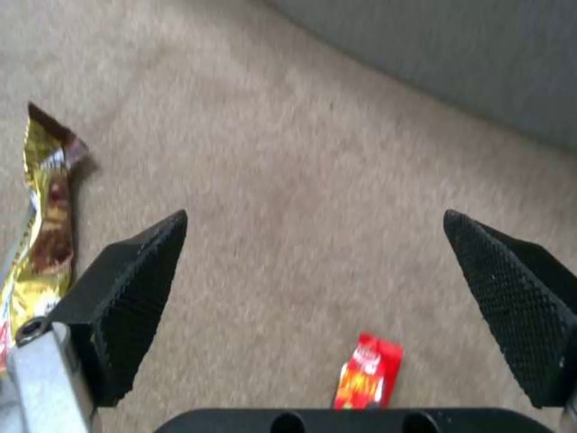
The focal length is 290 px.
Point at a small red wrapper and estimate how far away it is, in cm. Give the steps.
Location: (368, 373)
Edge pixels: (342, 368), (395, 384)
Size in the image = √((395 − 342)² + (384 − 368)²) = 55 px
True size ≈ 4.2 cm
Depth = focal length × true size / size in the image = 290 × 4.2 / 55 = 22.1 cm
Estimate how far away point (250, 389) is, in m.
0.228
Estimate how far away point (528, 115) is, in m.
0.313
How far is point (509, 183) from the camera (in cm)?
29.9
